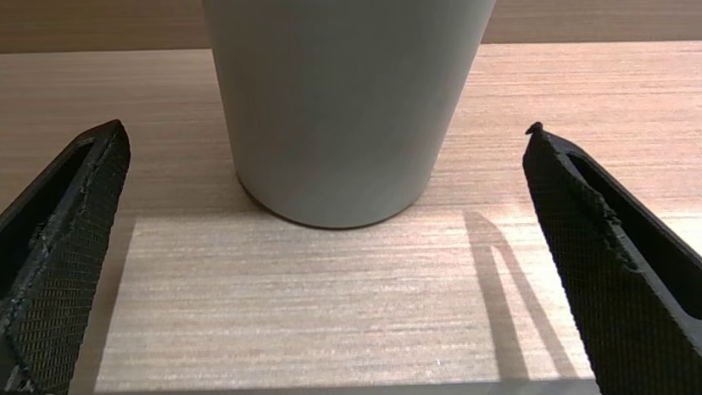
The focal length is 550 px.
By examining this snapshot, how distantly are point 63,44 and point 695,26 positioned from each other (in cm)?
27.9

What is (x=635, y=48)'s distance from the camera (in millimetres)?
259

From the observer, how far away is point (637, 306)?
91mm

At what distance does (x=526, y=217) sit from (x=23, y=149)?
16.5 centimetres

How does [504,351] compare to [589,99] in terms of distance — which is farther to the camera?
[589,99]

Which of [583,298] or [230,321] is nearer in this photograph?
[583,298]

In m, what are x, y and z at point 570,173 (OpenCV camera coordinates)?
(0.043, -0.005, 0.114)

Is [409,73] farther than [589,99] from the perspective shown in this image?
No

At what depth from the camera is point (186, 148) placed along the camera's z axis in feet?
0.599

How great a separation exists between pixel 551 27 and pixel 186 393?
0.217 metres

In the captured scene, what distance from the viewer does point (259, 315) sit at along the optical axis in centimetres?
13.7

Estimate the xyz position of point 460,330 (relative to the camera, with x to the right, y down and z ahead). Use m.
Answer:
(0.026, 0.032, 0.141)

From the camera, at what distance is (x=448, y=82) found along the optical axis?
0.132m

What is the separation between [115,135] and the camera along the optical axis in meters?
0.114

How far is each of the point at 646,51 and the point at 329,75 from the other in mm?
200

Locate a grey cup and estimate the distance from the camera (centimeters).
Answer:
(350,25), 10.6 centimeters

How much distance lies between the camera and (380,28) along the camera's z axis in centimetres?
10.8

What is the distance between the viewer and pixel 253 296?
14.1 centimetres
